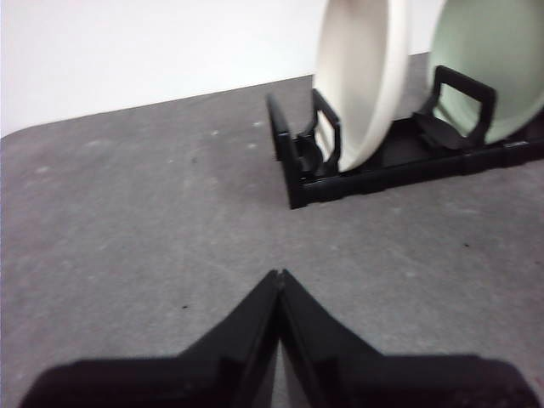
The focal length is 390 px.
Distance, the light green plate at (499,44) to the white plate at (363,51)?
It's about 5.2 inches.
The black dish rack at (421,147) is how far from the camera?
About 16.8 inches.
